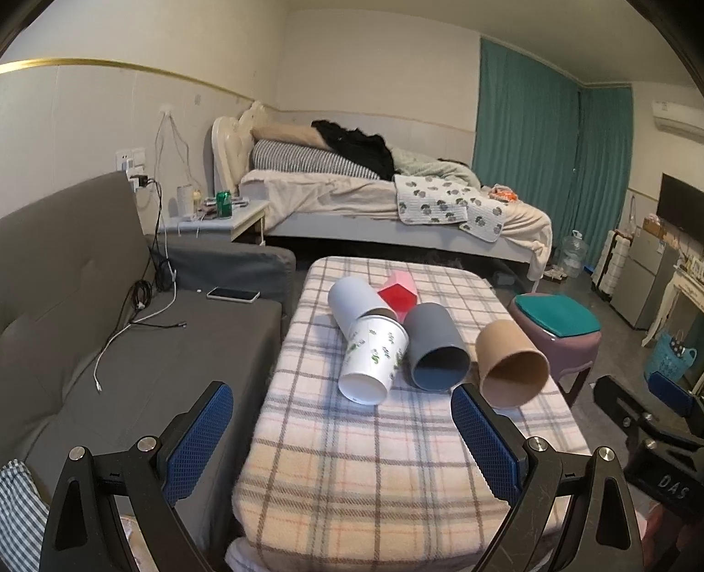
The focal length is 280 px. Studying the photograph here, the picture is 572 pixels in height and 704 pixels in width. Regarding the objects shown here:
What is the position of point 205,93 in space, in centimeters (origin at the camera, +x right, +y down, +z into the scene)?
(-77.3, -107.2, 111.7)

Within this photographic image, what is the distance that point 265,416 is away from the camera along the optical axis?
25.4cm

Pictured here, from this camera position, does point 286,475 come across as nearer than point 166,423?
Yes

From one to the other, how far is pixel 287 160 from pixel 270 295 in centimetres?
106.8

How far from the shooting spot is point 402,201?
4.811ft

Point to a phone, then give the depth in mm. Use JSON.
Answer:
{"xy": [232, 294], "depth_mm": 820}

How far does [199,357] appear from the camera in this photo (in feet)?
1.887

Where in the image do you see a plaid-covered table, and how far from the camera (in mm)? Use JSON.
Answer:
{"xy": [374, 474], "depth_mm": 208}

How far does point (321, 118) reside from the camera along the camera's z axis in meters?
2.548

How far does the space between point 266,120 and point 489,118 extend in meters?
2.328

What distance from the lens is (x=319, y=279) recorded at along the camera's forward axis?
538 millimetres

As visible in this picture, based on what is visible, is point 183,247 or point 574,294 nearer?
point 183,247

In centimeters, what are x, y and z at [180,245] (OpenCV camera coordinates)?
(-56.6, -14.3, 80.6)

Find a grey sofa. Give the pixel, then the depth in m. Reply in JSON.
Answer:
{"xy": [100, 336], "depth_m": 0.518}

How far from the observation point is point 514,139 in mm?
2544

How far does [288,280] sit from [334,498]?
70.5 cm

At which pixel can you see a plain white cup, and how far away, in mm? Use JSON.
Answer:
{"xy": [356, 302], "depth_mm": 351}

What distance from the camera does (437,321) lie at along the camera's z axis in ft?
1.054

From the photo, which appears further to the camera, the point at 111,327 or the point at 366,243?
the point at 366,243

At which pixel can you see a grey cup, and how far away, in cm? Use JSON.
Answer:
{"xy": [436, 347], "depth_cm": 28.0}

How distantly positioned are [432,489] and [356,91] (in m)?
3.127

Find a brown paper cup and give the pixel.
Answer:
(512,361)

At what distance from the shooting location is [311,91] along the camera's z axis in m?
2.413
